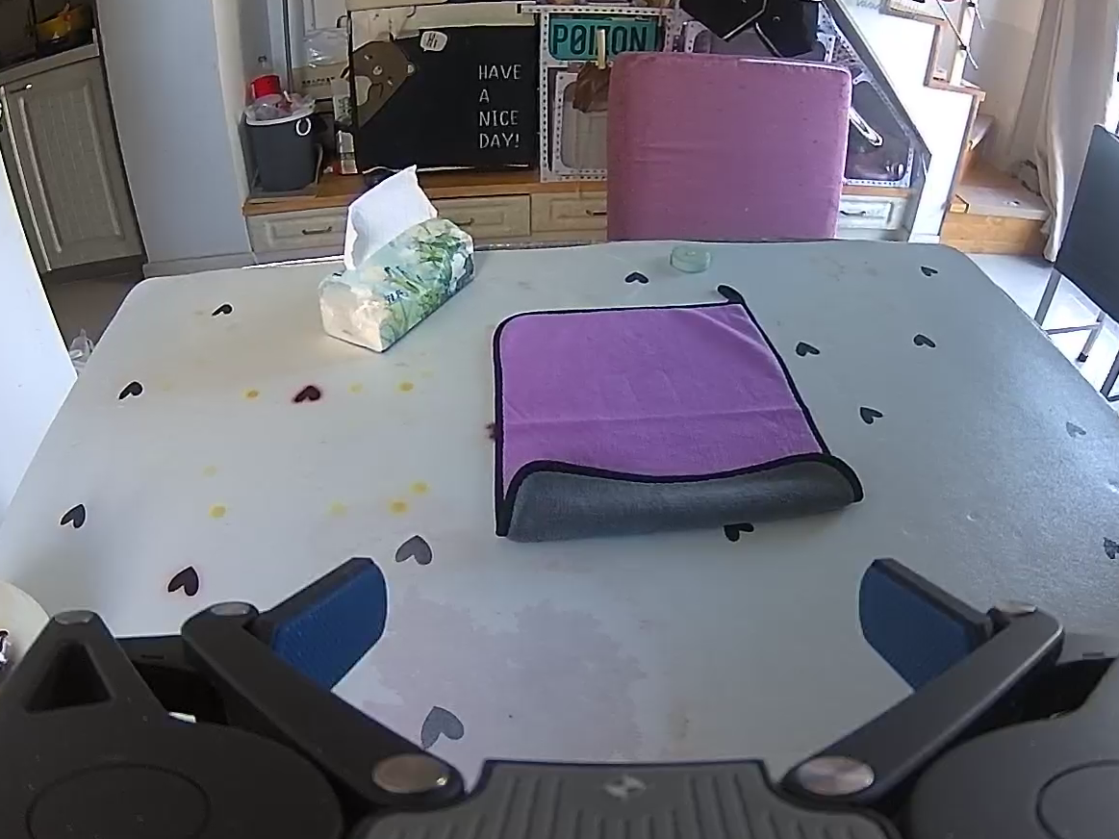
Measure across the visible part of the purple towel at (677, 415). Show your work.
True size ≈ 29.9 cm
Opposite edges: (493, 438), (803, 401)
Size in the image = √((803 - 493)² + (438 - 401)²) = 312 px
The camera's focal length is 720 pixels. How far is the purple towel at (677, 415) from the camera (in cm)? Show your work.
Distance = focal length × true size / size in the image = 720 × 29.9 / 312 = 69.0 cm
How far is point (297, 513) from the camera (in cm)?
54.4
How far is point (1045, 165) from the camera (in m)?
2.65
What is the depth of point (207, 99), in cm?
186.1
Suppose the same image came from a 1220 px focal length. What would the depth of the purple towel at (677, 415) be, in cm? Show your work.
Distance = focal length × true size / size in the image = 1220 × 29.9 / 312 = 116.9 cm
